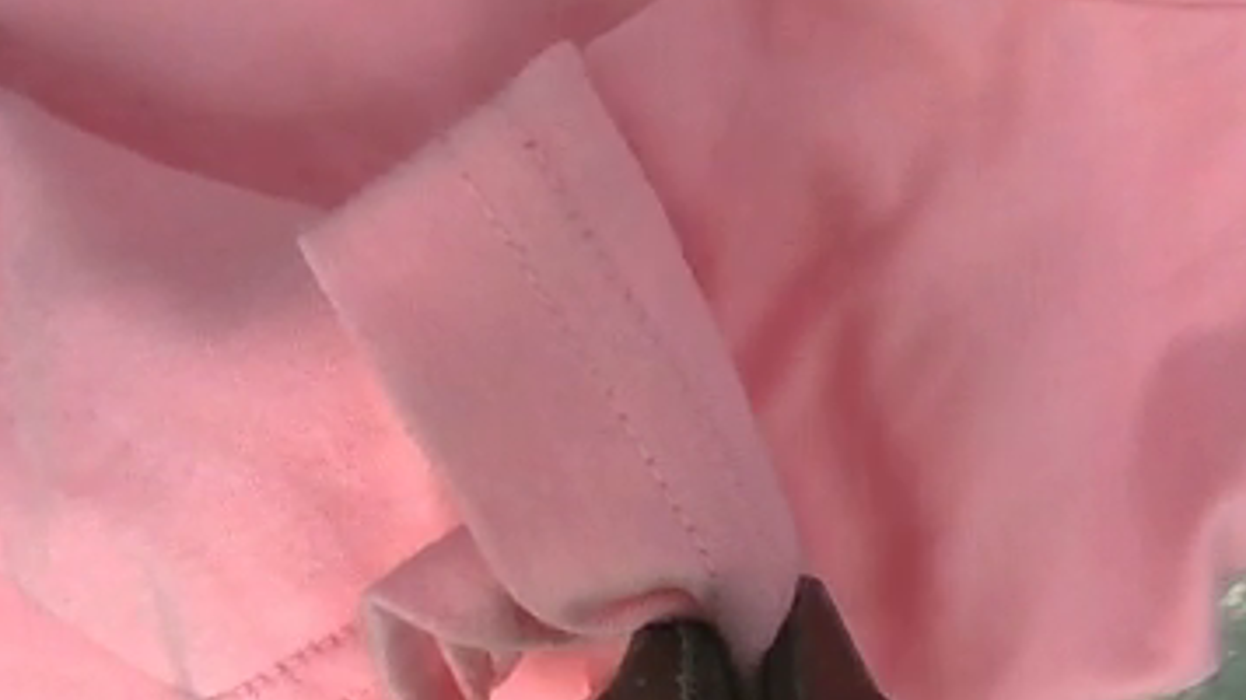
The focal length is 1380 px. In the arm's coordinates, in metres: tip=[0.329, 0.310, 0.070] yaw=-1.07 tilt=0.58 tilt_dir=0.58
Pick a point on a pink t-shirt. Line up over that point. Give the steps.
Pink t-shirt: pixel (988, 99)
Going straight down, the gripper lands at: (769, 479)
Gap right in the picture ~ 0.029 m
Gap up in the picture ~ 0.050 m
Picture right, in the arm's axes = (cos(yaw), sin(yaw)) = (cos(-1.07), sin(-1.07)) = (0.480, -0.877)
Picture up, in the arm's axes = (-sin(yaw), cos(yaw)) = (0.877, 0.480)
Move = gap right * picture right + gap up * picture up = 0.029 * (0.480, -0.877) + 0.050 * (0.877, 0.480) = (0.058, -0.001) m
Target = tip + move = (0.329, 0.310) + (0.058, -0.001) = (0.387, 0.309) m
Distance to move = sqrt(0.058**2 + (-0.001)**2) = 0.058 m
Lined up before the move (within 0.02 m)? 0.058 >= 0.02, so no
